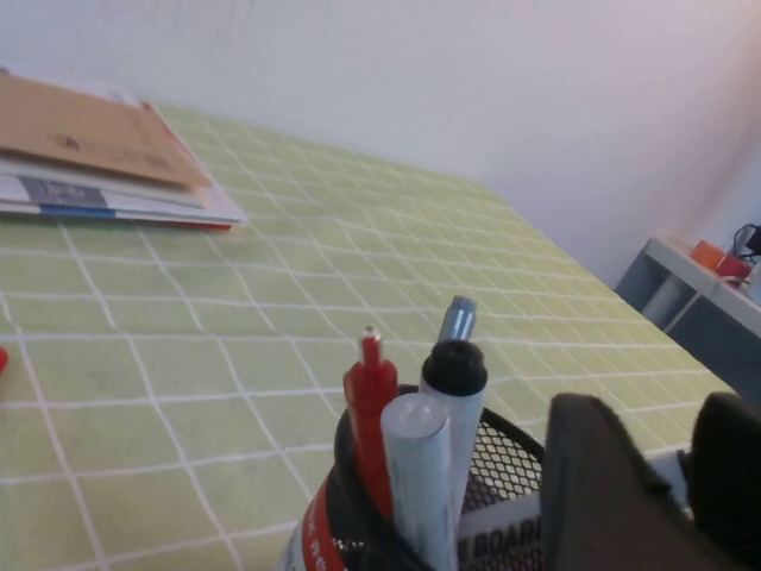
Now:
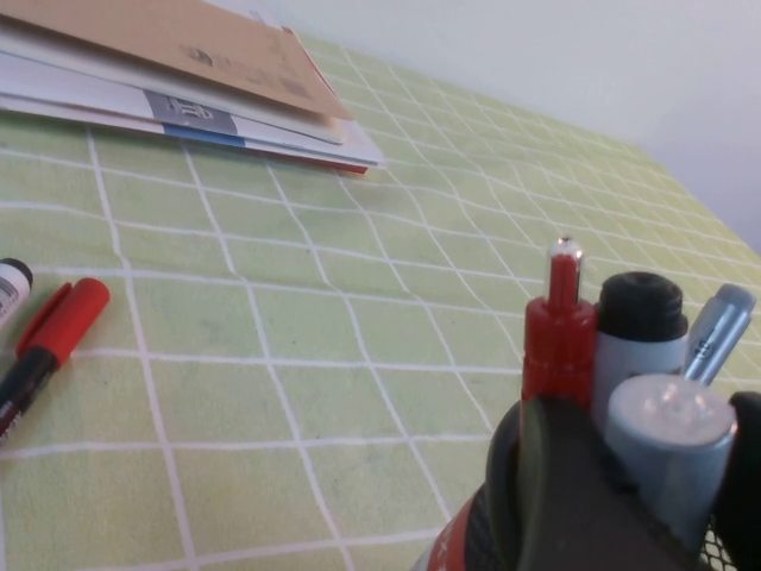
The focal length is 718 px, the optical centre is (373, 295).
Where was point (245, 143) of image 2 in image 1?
[116, 214]
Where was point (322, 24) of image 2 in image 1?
[180, 95]
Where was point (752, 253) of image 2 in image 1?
[579, 268]
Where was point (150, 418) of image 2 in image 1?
[54, 455]
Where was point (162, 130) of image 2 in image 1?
[38, 210]
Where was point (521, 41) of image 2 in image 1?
[364, 99]
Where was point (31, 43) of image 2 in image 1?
out of view
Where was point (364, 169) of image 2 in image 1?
[228, 226]
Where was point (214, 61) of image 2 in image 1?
[80, 145]
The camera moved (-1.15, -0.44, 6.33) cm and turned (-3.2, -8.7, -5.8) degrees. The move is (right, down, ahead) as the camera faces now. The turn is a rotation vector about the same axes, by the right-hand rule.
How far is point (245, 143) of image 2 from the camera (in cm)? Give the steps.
Same point in image 1: (116, 214)
Lens distortion: small
With the camera's turn undone = (116, 214) rotated by (3.2, 8.7, 5.8) degrees = (243, 158)
Shift in y = 158 − 143 = 15 px
Pixels from centre = 158 − 295 = -137 px
Depth = (focal length × move down − pixels from centre × move ahead) ÷ shift = (718 × (-0.44) − (-137) × 6.33) ÷ 15 = (-315.92 − (-867.21)) ÷ 15 = 551.29 ÷ 15 = 36.8 cm
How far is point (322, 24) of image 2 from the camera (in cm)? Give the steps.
Same point in image 1: (180, 95)
Lens distortion: small
With the camera's turn undone = (180, 95) rotated by (3.2, 8.7, 5.8) degrees = (313, 44)
Shift in y = 44 − 24 = 20 px
Pixels from centre = 44 − 295 = -251 px
Depth = (focal length × move down − pixels from centre × move ahead) ÷ shift = (718 × (-0.44) − (-251) × 6.33) ÷ 20 = (-315.92 − (-1588.83)) ÷ 20 = 1272.91 ÷ 20 = 63.6 cm
